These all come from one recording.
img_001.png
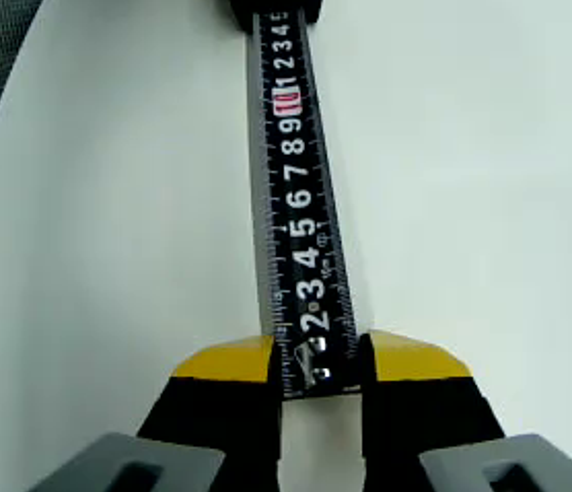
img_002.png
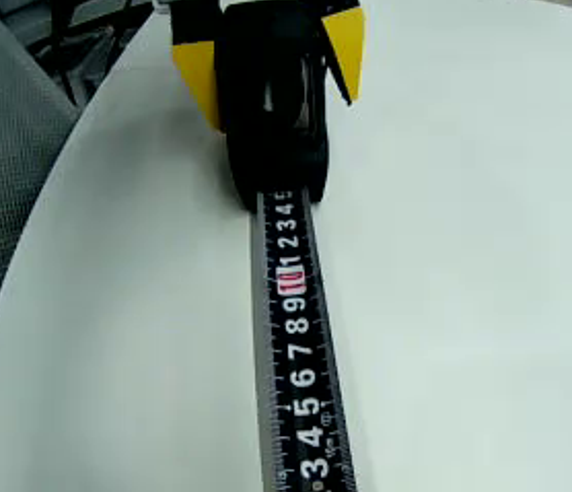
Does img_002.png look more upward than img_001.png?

yes

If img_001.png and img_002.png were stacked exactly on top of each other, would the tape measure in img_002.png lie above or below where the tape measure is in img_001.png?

below

